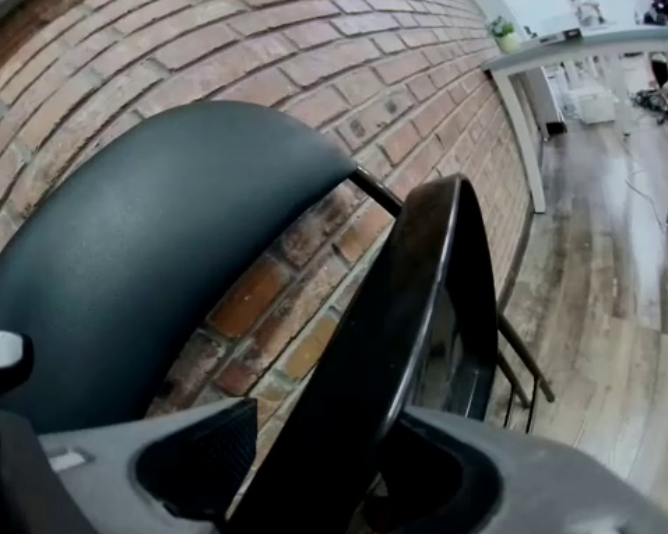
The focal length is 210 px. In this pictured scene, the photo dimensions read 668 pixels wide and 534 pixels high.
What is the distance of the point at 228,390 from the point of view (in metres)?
0.23

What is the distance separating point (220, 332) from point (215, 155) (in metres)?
0.19

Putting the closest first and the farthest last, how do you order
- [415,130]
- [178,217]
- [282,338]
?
[178,217] → [282,338] → [415,130]

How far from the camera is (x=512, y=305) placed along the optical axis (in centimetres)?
69.6

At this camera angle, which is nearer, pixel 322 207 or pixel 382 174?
pixel 322 207

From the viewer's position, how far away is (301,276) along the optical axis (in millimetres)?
276

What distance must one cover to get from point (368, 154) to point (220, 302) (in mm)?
305

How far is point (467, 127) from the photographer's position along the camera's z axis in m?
0.50

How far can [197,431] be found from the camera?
0.05 m

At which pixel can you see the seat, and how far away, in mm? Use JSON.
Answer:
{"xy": [405, 316], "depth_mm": 98}

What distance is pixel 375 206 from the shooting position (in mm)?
335

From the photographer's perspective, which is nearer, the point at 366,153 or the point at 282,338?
the point at 282,338

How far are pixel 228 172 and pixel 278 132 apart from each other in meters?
0.07

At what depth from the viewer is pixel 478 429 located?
0.183 ft

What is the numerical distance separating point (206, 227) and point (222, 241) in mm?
17

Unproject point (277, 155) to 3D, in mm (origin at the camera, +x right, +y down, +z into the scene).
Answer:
(-52, -107, 191)

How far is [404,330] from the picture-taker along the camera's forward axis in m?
0.10

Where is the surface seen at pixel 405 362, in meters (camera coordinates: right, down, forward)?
(0.032, 0.041, 0.084)
